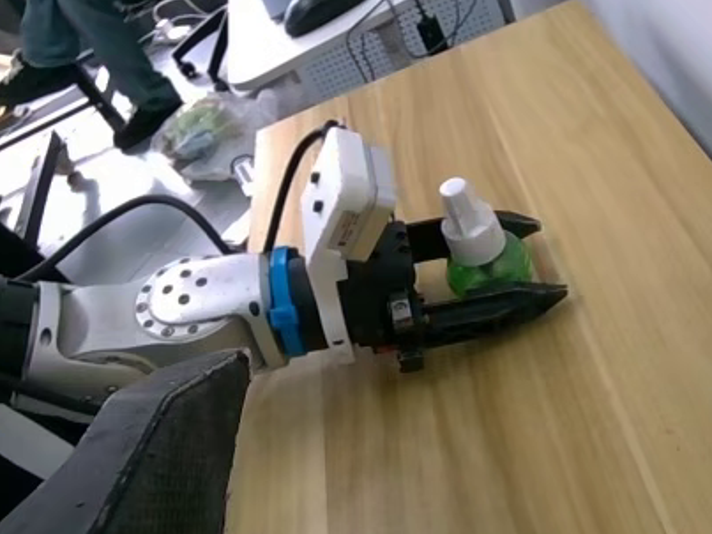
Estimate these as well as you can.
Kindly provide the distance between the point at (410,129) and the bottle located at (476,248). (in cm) 21.6 centimetres
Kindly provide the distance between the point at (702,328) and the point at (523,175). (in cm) 16.9 centimetres
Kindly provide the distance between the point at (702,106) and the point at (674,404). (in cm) 28.1 centimetres
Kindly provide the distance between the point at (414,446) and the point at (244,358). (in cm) 24.4 centimetres
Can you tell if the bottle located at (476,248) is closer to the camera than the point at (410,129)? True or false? True
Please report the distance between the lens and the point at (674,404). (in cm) 29.0 centimetres
